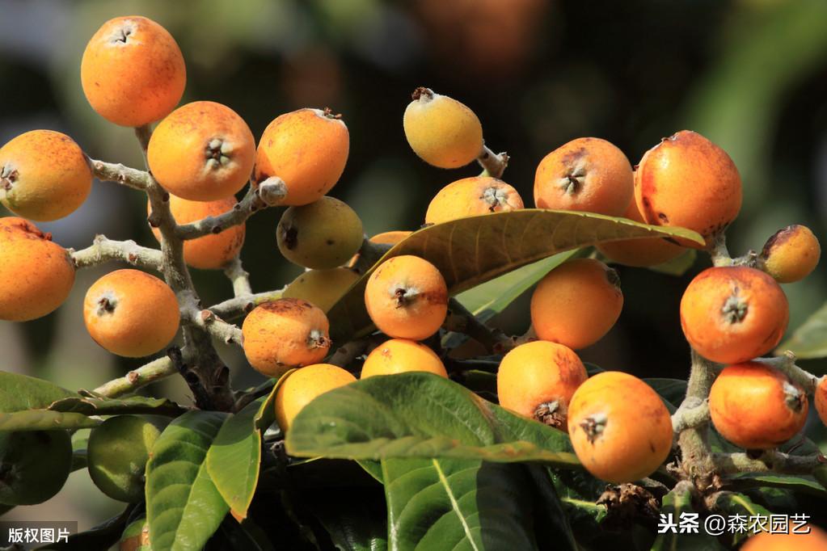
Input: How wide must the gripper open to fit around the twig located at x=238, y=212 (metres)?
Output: 0.006 m.
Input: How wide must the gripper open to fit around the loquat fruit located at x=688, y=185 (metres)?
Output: 0.036 m.
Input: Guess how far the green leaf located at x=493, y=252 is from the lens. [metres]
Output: 0.541 m.
